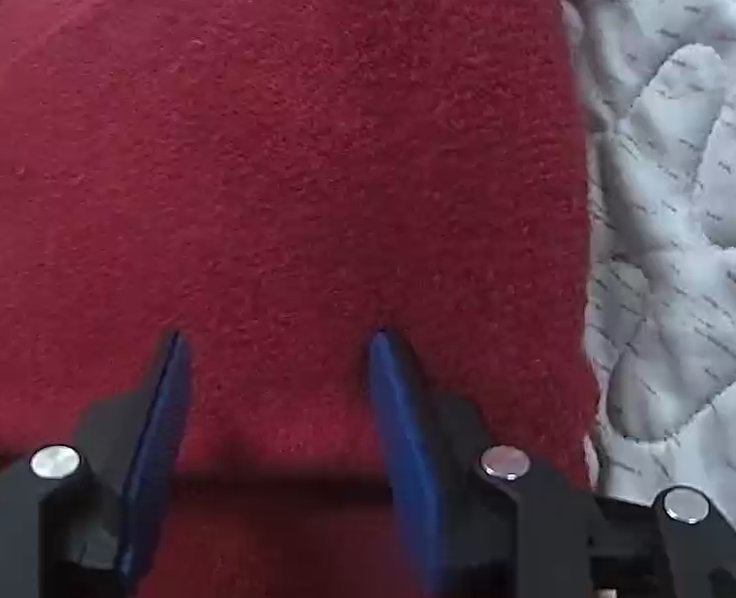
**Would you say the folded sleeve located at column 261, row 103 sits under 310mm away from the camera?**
Yes

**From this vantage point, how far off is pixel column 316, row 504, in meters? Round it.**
~0.12m

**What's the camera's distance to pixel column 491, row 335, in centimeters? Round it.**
~11cm

